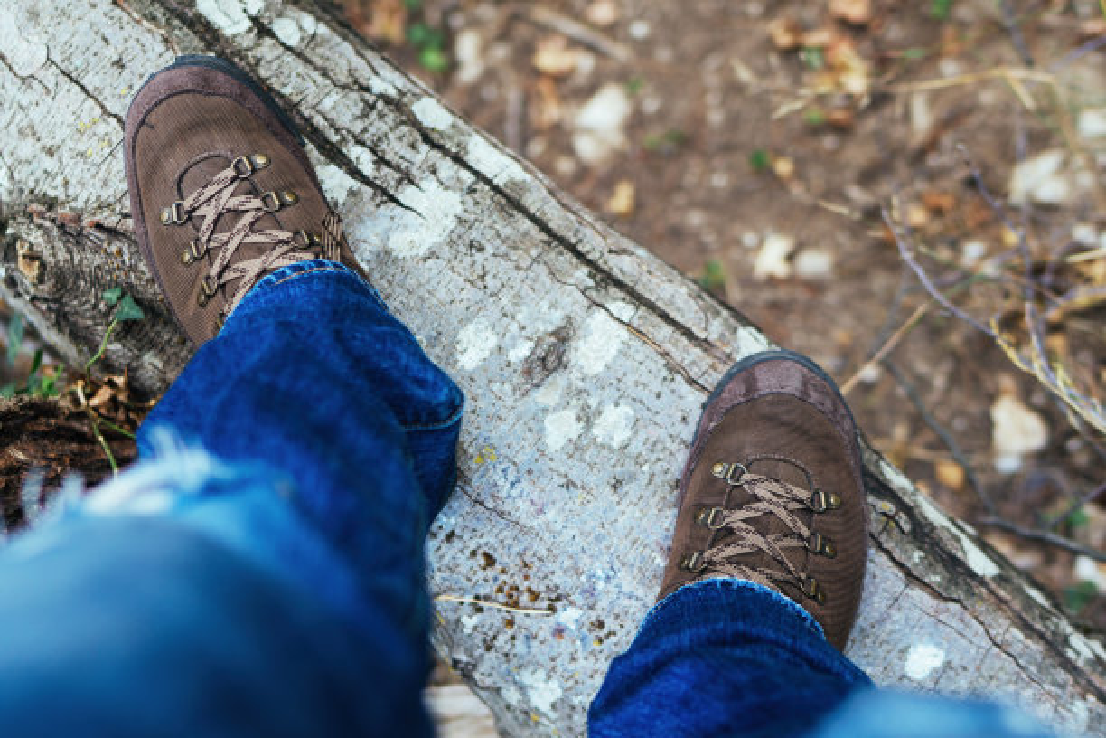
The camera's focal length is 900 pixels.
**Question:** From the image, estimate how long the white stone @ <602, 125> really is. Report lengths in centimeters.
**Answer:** It's about 6.9 cm long.

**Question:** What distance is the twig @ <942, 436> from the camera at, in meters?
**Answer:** Approximately 0.657 m.

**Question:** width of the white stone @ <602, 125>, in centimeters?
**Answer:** Just about 4.3 cm.

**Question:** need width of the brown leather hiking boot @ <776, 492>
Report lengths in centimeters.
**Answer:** Best guess: 10.0 cm.

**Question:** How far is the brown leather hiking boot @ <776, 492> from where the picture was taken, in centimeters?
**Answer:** The camera is 50.3 cm from the brown leather hiking boot @ <776, 492>.

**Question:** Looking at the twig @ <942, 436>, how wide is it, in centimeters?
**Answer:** About 0.7 cm, judging by the image.

